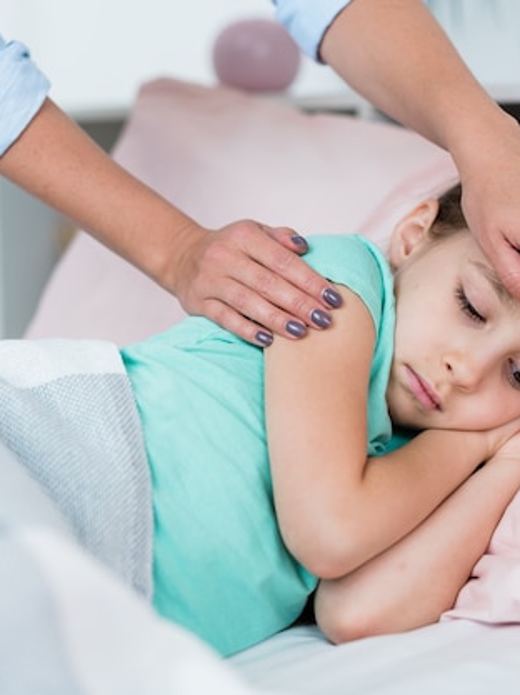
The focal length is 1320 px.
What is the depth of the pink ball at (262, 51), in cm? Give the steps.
Opposite edges: (212, 56), (301, 56)
Actual size ~ 15.5 cm
Apparent size = 301 - 212 = 89 px
Depth = focal length * actual size / apparent size = 1320 * 15.5 / 89 = 229.9 cm
